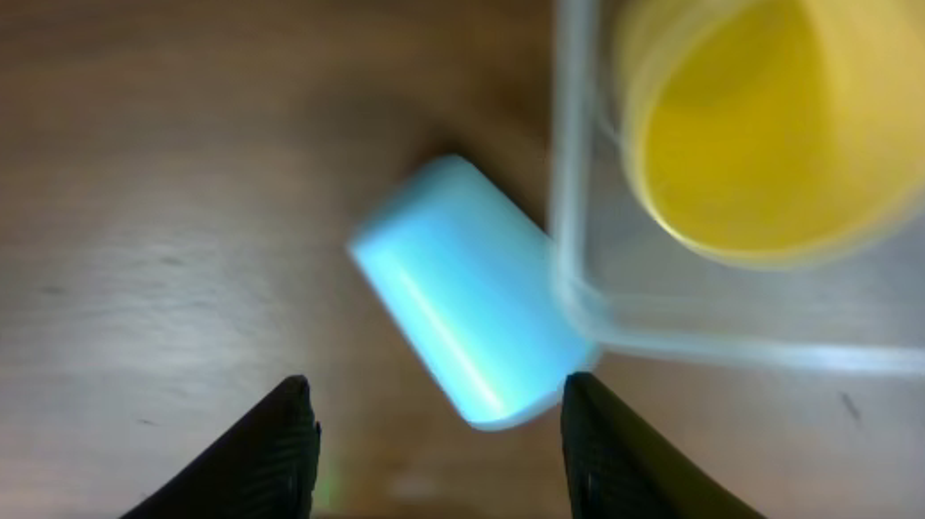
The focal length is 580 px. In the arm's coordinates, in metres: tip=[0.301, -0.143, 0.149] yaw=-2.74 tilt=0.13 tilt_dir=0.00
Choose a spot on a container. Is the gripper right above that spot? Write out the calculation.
Container: at (895, 308)
Spot straight below the gripper: (489, 132)
Offset right in the image ~ 0.183 m
Offset up in the image ~ -0.072 m
Image right, in the arm's axes = (cos(yaw), sin(yaw)) = (cos(-2.74), sin(-2.74)) = (-0.920, -0.391)
Image up, in the arm's axes = (-sin(yaw), cos(yaw)) = (0.391, -0.920)
Move = offset right * image right + offset up * image up = 0.183 * (-0.920, -0.391) + (-0.072) * (0.391, -0.920) = (-0.197, -0.005) m
Target = tip + move = (0.301, -0.143) + (-0.197, -0.005) = (0.104, -0.148) m
Distance to move = sqrt((-0.197)**2 + (-0.005)**2) = 0.197 m
Lined up (within 0.02 m)? 0.197 >= 0.02, so no
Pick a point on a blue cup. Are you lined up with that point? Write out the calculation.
Blue cup: at (449, 249)
Spot straight below the gripper: (489, 132)
Offset right in the image ~ -0.010 m
Offset up in the image ~ -0.027 m
Image right, in the arm's axes = (cos(yaw), sin(yaw)) = (cos(-2.74), sin(-2.74)) = (-0.920, -0.391)
Image up, in the arm's axes = (-sin(yaw), cos(yaw)) = (0.391, -0.920)
Move = offset right * image right + offset up * image up = -0.010 * (-0.920, -0.391) + (-0.027) * (0.391, -0.920) = (-0.001, 0.029) m
Target = tip + move = (0.301, -0.143) + (-0.001, 0.029) = (0.300, -0.114) m
Distance to move = sqrt((-0.001)**2 + 0.029**2) = 0.029 m
Lined up (within 0.02 m)? 0.029 >= 0.02, so no
